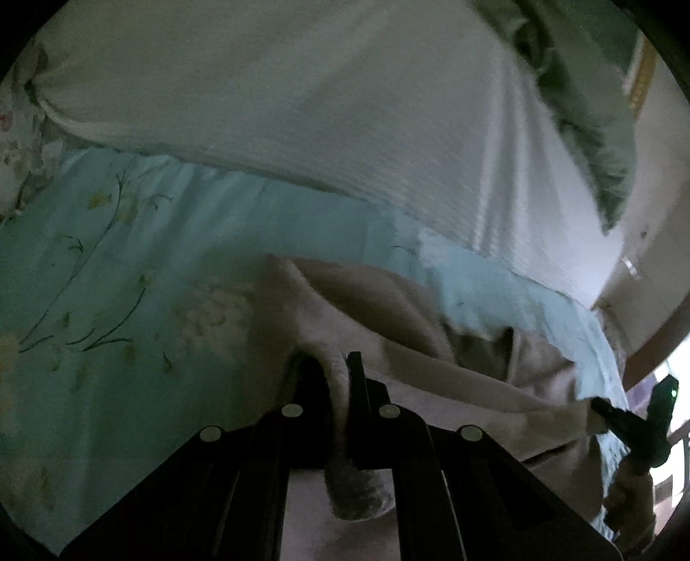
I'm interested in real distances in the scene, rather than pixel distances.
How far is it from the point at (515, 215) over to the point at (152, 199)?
46.5cm
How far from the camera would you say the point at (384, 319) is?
21.7cm
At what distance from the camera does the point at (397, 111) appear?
22.1cm
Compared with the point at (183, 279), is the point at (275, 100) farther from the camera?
yes
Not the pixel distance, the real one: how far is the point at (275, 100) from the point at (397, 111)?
12.0cm
